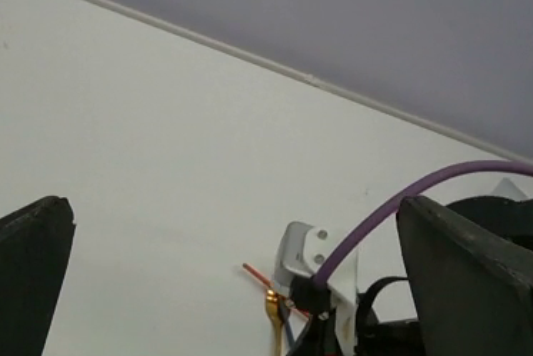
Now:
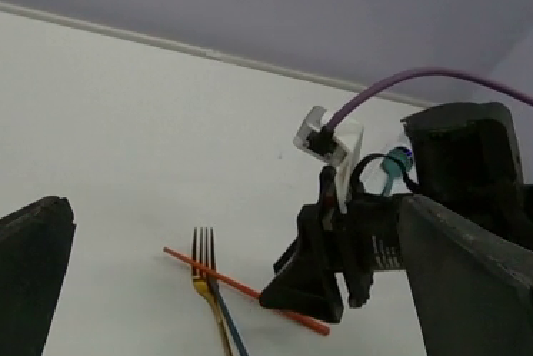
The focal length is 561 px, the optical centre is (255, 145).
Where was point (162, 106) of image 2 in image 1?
[257, 125]
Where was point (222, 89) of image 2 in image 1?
[317, 116]
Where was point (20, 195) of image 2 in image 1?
[114, 191]
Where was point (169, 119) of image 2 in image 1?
[262, 139]
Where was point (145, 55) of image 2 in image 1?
[246, 72]
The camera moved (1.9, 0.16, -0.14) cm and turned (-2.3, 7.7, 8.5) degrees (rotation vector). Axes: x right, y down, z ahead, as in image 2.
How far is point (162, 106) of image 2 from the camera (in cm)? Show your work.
Match in image 1: (257, 125)
Lens distortion: small
Corrected for the turn = (257, 125) rotated by (2.3, -7.7, -8.5) degrees = (177, 108)
Shift in x = 177 − 162 = 15 px
Pixels from centre = 177 − 255 = -78 px
Depth = (focal length × move right − pixels from centre × move ahead) ÷ shift = (561 × 1.9 − (-78) × (-0.14)) ÷ 15 = (1065.9 − 10.92) ÷ 15 = 1054.98 ÷ 15 = 70.3 cm
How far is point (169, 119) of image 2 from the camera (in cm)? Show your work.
Match in image 1: (262, 139)
Lens distortion: small
Corrected for the turn = (262, 139) rotated by (2.3, -7.7, -8.5) degrees = (184, 121)
Shift in x = 184 − 169 = 15 px
Pixels from centre = 184 − 255 = -71 px
Depth = (focal length × move right − pixels from centre × move ahead) ÷ shift = (561 × 1.9 − (-71) × (-0.14)) ÷ 15 = (1065.9 − 9.94) ÷ 15 = 1055.96 ÷ 15 = 70.4 cm
